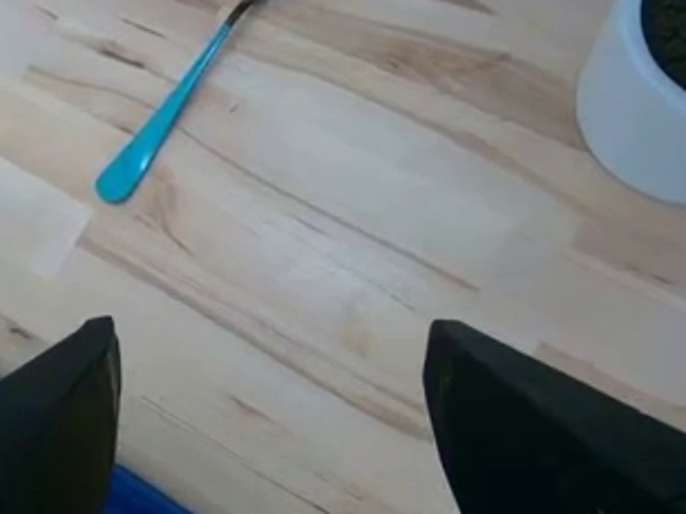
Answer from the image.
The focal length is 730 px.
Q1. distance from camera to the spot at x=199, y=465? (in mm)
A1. It's roughly 327 millimetres from the lens.

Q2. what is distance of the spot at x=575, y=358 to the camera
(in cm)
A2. Looks like 33.1 centimetres.

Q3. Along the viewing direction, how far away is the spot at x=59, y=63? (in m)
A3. Estimated at 0.389 metres.

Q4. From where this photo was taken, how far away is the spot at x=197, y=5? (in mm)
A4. Somewhere near 392 millimetres.

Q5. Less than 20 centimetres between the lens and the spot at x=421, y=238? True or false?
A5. false

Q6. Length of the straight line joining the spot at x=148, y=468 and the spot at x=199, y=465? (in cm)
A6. Close to 2.4 centimetres.

